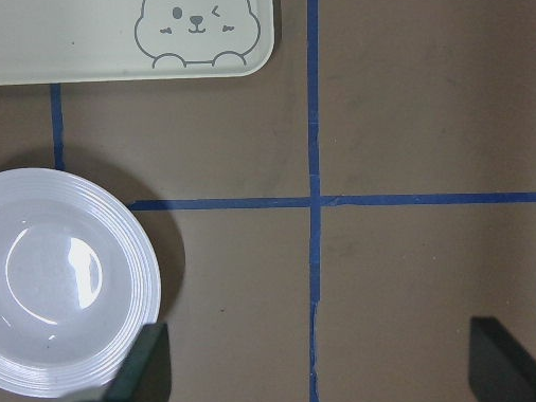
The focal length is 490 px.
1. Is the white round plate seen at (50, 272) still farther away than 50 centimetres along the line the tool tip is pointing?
No.
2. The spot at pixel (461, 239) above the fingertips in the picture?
Yes.
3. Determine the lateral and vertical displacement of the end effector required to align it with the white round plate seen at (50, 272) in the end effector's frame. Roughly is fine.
Left by 24 centimetres and down by 9 centimetres.
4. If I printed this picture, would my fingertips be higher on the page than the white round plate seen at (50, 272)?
No.
